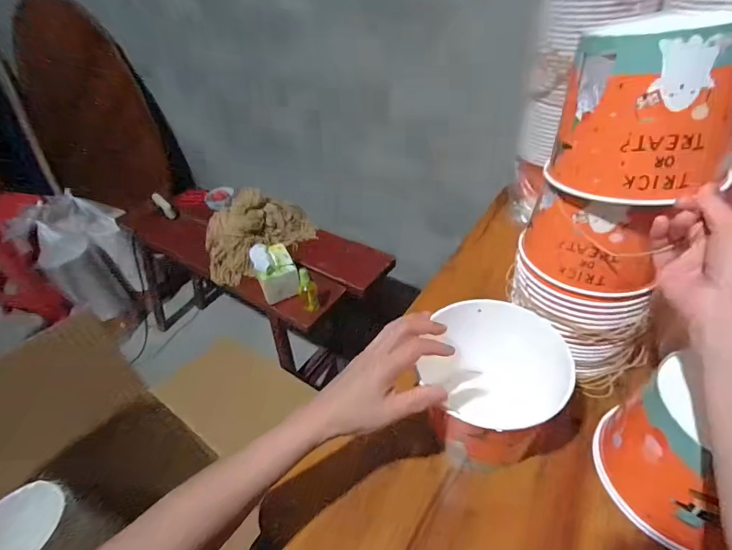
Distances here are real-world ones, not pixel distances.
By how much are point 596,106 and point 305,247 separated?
3.035ft

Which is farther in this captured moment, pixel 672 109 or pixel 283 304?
pixel 283 304

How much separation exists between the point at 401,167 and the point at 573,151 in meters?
0.736

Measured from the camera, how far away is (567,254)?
433 millimetres

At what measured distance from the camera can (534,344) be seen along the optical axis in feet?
1.723

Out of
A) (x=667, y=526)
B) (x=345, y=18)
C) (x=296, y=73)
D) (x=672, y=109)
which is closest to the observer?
(x=672, y=109)

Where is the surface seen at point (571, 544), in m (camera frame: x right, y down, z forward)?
(0.207, 0.269, 0.385)

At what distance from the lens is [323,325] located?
983 mm

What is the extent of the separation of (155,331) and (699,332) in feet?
5.383

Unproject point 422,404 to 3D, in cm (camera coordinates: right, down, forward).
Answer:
(5.1, 11.7, 34.7)

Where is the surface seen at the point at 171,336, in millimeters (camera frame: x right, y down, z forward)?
(-795, 250, 1567)

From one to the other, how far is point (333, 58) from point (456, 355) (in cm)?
83.0

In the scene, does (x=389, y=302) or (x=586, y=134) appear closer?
(x=586, y=134)

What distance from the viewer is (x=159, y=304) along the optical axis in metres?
1.459

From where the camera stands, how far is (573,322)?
473 millimetres

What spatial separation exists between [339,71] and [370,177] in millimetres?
291

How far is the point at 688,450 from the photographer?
32.9 cm

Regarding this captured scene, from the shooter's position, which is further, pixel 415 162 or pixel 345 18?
pixel 415 162

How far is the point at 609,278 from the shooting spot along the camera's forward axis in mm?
419

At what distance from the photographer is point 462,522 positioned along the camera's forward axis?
1.363ft

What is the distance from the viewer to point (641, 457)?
36.9 cm

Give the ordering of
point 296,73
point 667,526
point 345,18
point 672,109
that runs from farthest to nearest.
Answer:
point 296,73
point 345,18
point 667,526
point 672,109

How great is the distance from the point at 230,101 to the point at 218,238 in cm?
37.5
